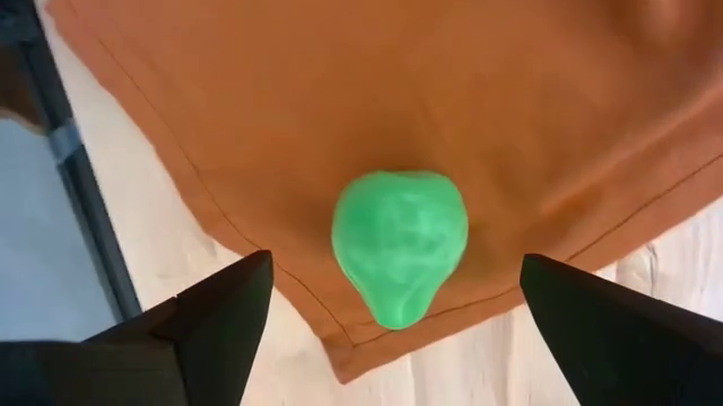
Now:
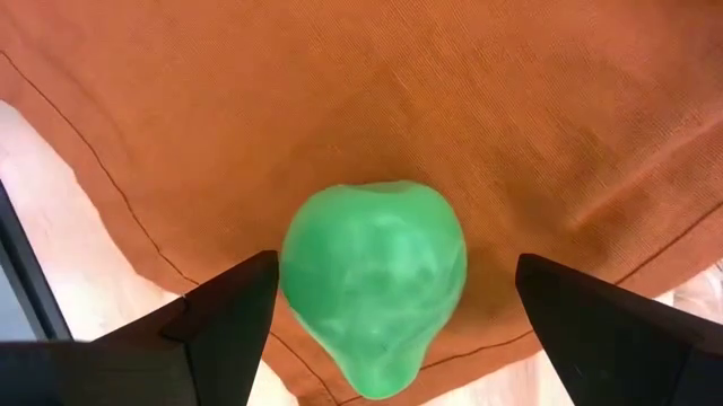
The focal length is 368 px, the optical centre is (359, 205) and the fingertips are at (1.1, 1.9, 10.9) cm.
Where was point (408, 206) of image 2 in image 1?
[430, 188]
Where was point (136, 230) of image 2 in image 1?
[206, 198]
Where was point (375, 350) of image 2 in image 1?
[400, 289]
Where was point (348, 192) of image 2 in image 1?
[388, 176]
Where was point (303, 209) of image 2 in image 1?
[352, 187]
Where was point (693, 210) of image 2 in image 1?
[632, 205]
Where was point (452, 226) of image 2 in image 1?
[459, 203]
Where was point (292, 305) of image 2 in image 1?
[337, 254]
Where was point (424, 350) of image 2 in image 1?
[433, 293]
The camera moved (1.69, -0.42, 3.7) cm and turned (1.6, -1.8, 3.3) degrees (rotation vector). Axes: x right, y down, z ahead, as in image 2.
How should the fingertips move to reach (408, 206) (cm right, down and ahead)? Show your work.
Match in image 1: (430, 188)
Lens distortion: small
Corrected for the turn = (430, 188) rotated by (-1.6, 1.8, -3.3) degrees = (441, 194)
Parallax in x = 441 − 408 = 33 px
Pixels from centre = 441 − 359 = 82 px
Depth = (focal length × move right − pixels from centre × move ahead) ÷ parallax = (368 × 1.69 − 82 × 3.7) ÷ 33 = (621.92 − 303.4) ÷ 33 = 318.52 ÷ 33 = 9.7 cm
Right of the camera = (x − centre x) × depth ÷ focal length = (408 − 359) × 9.7 ÷ 368 = 1.3 cm
Down from the camera = (y − centre y) × depth ÷ focal length = (206 − 205) × 9.7 ÷ 368 = 0.0 cm
From the fingertips = (right, down, depth) − fingertips = (1.3, 0.0, 9.7) − (1.1, 1.9, 10.9) = (0.2, -1.9, -1.2) cm
Would closing now pinch that exact spot? no
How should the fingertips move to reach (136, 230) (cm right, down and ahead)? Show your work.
Match in image 1: (206, 198)
Lens distortion: small
Corrected for the turn = (206, 198) rotated by (-1.6, 1.8, -3.3) degrees = (220, 217)
Parallax in x = 220 − 136 = 84 px
Pixels from centre = 220 − 359 = -139 px
Depth = (focal length × move right − pixels from centre × move ahead) ÷ parallax = (368 × 1.69 − (-139) × 3.7) ÷ 84 = (621.92 − (-514.3)) ÷ 84 = 1136.22 ÷ 84 = 13.5 cm
Right of the camera = (x − centre x) × depth ÷ focal length = (136 − 359) × 13.5 ÷ 368 = -8.2 cm
Down from the camera = (y − centre y) × depth ÷ focal length = (230 − 205) × 13.5 ÷ 368 = 0.9 cm
From the fingertips = (right, down, depth) − fingertips = (-8.2, 0.9, 13.5) − (1.1, 1.9, 10.9) = (-9.3, -1.0, 2.6) cm
Would closing now pinch that exact spot? no
